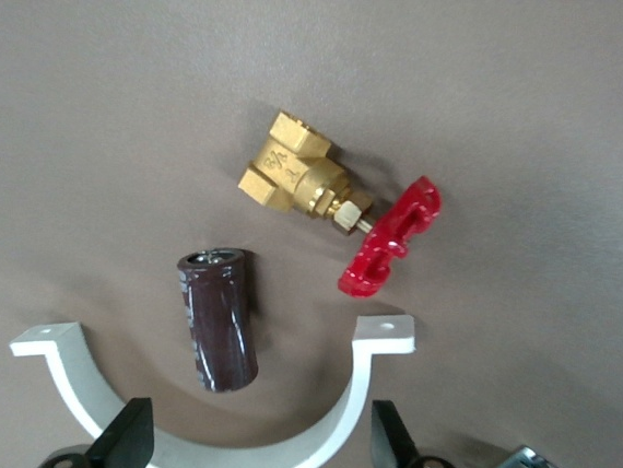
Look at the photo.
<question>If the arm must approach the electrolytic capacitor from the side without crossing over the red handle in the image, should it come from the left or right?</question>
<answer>left</answer>
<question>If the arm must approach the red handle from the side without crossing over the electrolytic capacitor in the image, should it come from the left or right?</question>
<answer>right</answer>
